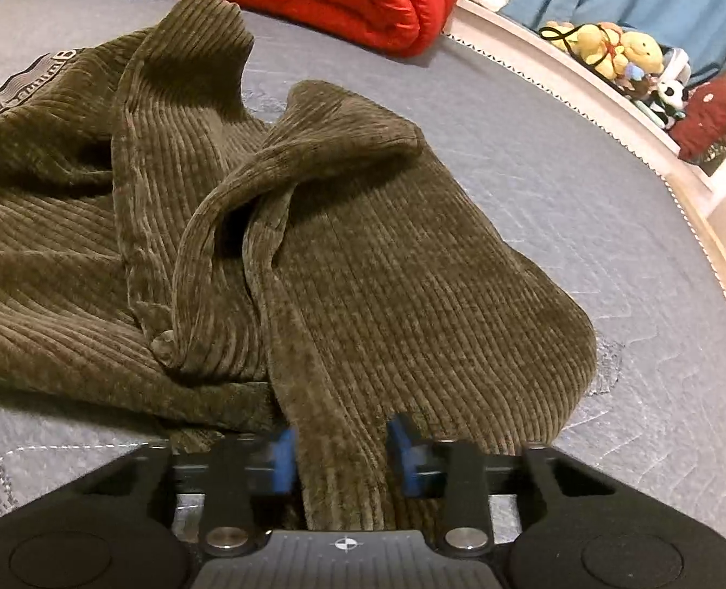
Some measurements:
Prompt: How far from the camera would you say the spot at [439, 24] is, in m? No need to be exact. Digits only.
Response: 0.69

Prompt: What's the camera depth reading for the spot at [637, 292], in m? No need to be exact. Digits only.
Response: 0.42

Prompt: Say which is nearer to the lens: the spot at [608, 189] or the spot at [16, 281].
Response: spot at [16, 281]

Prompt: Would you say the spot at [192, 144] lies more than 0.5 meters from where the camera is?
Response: No

